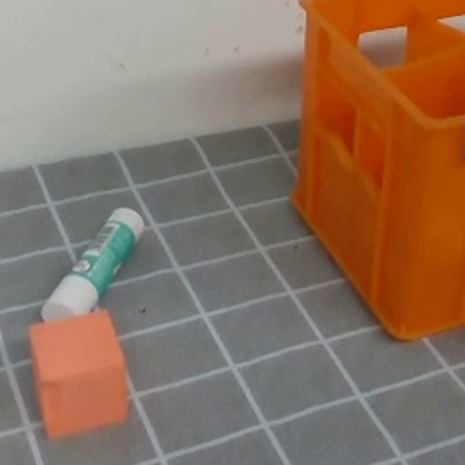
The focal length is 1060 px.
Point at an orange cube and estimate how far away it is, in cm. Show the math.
Location: (80, 359)
Edge pixels: (67, 319), (92, 427)
Size in pixels = sqrt((92 - 67)^2 + (427 - 319)^2) = 111 px
True size ≈ 5.0 cm
Depth = focal length * true size / size in pixels = 1060 * 5.0 / 111 = 47.7 cm
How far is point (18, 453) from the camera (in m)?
0.469
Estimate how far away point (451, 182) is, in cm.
48.5
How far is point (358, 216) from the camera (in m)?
0.543
